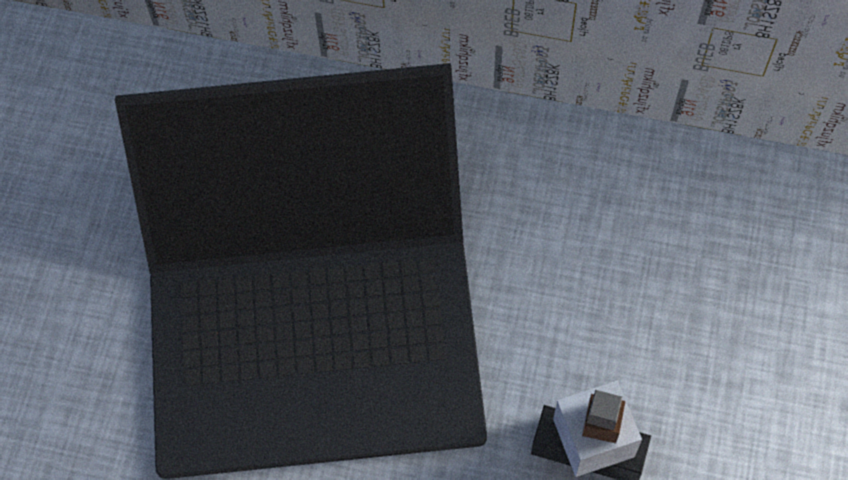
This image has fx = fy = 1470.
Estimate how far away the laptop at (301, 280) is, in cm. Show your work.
Physical size ≈ 37.5 cm
Endpoints: (282, 79), (320, 462)
Size in the image = √((320 - 282)² + (462 - 79)²) = 385 px
Distance from the camera = focal length · physical size / size in the image = 1470 · 37.5 / 385 = 143.2 cm
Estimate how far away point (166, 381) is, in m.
1.476
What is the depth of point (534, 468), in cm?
144.5
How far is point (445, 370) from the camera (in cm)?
147.5
